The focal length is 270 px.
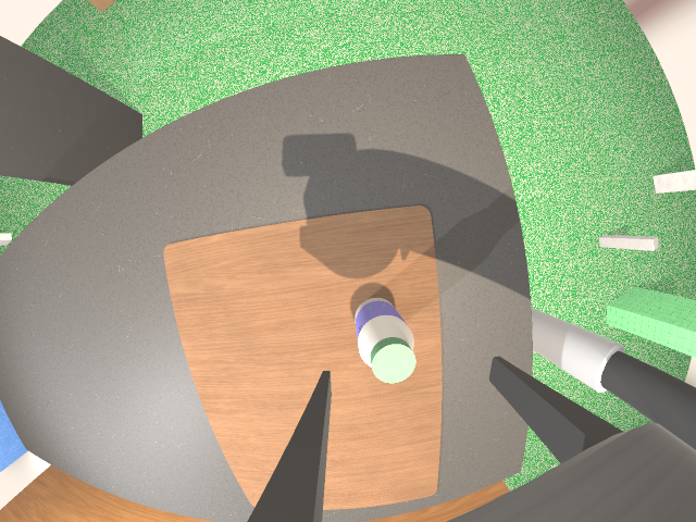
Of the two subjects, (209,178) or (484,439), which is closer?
(209,178)

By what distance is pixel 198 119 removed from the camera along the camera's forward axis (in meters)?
0.260

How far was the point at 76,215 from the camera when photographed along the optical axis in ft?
0.869

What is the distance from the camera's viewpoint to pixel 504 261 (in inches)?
11.01

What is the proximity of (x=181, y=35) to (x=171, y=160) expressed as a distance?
1759mm

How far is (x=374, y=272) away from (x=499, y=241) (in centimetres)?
14.9

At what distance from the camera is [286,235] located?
0.891 feet

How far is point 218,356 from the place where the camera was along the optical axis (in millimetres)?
282

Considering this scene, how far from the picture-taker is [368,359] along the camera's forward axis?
7.58 inches

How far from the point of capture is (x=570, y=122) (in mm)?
1158

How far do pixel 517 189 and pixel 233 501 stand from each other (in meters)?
1.595

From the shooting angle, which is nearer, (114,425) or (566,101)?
(114,425)

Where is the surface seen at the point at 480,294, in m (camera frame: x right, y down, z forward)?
(0.149, 0.037, 0.282)

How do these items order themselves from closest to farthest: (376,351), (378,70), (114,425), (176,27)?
(376,351)
(378,70)
(114,425)
(176,27)

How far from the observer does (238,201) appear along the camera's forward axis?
0.270 metres

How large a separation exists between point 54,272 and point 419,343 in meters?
0.583

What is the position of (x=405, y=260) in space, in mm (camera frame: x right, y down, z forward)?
(58, -1, 275)
